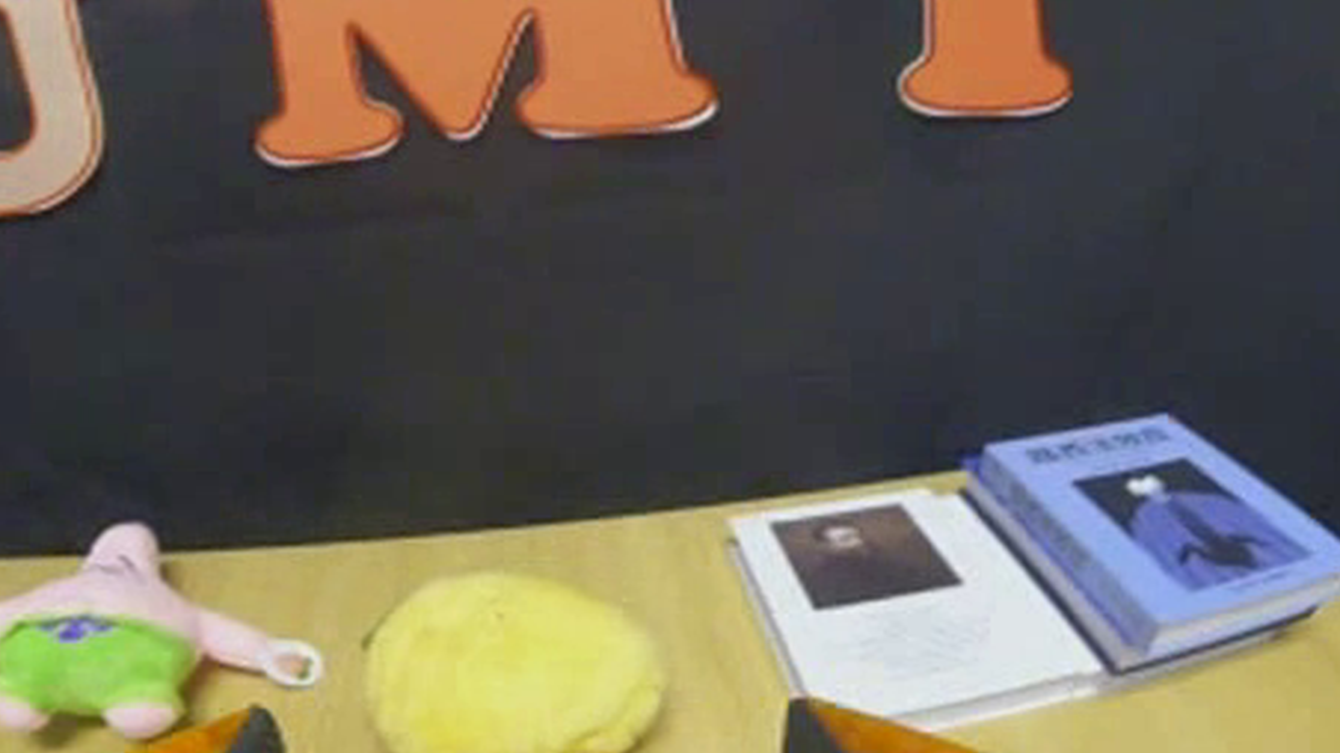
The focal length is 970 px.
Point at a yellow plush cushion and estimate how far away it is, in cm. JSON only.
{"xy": [511, 659], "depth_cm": 50.5}
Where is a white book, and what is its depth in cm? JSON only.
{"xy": [920, 629], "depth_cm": 58.8}
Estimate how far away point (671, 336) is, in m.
0.815
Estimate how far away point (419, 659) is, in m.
0.518
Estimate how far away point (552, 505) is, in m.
0.883
